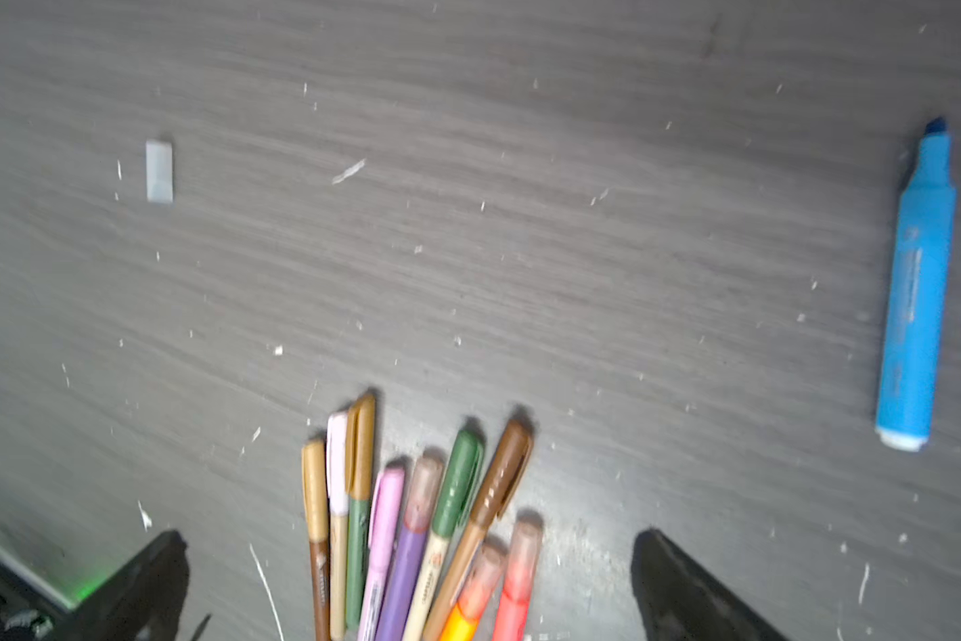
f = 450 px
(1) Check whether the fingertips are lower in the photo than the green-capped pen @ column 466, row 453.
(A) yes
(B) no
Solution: (A) yes
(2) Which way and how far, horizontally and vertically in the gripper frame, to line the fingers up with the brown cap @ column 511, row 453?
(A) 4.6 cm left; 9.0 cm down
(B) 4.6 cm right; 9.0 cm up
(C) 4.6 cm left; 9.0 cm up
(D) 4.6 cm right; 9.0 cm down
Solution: (D) 4.6 cm right; 9.0 cm down
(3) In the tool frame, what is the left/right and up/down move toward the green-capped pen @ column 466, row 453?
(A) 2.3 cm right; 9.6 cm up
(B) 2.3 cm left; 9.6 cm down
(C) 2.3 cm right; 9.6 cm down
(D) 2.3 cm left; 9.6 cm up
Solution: (C) 2.3 cm right; 9.6 cm down
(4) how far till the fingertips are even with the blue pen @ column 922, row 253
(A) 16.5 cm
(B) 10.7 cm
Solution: (B) 10.7 cm
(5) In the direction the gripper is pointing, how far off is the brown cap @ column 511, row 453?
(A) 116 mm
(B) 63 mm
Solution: (A) 116 mm
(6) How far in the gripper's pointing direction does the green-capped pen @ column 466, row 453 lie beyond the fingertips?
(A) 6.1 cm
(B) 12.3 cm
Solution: (B) 12.3 cm
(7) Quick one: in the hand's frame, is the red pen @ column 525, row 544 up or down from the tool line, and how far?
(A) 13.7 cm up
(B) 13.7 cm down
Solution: (B) 13.7 cm down
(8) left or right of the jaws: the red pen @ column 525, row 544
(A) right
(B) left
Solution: (A) right
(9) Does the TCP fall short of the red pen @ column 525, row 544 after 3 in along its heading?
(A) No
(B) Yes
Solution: (B) Yes
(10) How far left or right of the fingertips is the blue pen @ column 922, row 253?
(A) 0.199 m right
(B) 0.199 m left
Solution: (A) 0.199 m right
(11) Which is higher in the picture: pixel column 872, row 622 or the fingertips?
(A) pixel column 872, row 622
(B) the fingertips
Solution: (B) the fingertips
